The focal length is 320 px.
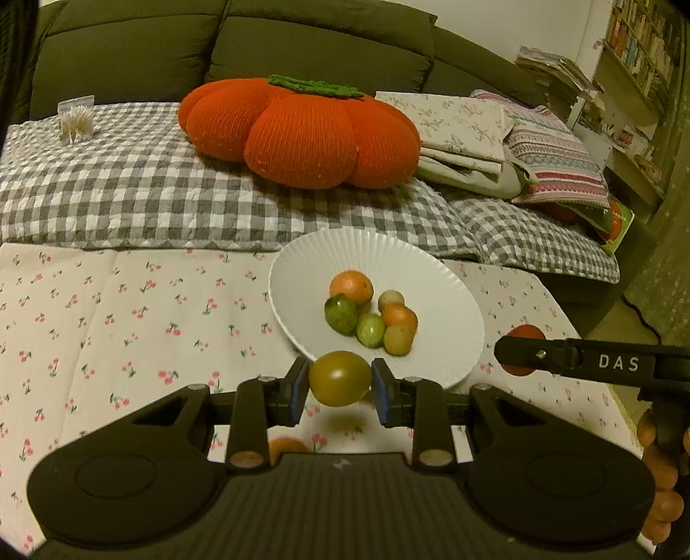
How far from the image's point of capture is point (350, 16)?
0.63m

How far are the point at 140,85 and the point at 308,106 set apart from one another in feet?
1.93

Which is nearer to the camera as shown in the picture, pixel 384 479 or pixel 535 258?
pixel 384 479

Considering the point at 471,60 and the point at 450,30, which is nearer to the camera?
the point at 471,60

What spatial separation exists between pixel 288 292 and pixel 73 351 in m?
0.21

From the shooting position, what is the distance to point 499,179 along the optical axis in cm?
55.6

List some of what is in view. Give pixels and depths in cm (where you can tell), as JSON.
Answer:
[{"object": "white ribbed plate", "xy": [448, 297], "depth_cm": 33.9}, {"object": "orange", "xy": [287, 446]}, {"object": "olive-yellow tomato", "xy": [340, 378], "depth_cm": 14.5}]

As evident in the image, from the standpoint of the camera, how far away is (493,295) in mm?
413

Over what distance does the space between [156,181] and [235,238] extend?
124mm

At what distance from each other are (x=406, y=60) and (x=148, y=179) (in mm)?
754

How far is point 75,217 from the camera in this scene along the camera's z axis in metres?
0.27

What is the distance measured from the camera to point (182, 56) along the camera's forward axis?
571 millimetres

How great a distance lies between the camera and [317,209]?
385mm

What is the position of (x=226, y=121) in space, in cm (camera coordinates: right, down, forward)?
(-12.9, -19.0, 31.2)

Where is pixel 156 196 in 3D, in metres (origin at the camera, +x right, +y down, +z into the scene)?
(-0.208, -0.106, 0.312)

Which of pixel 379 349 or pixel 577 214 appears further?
pixel 577 214

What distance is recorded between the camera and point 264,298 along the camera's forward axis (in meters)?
0.31

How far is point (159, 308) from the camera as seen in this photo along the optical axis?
26.6 centimetres
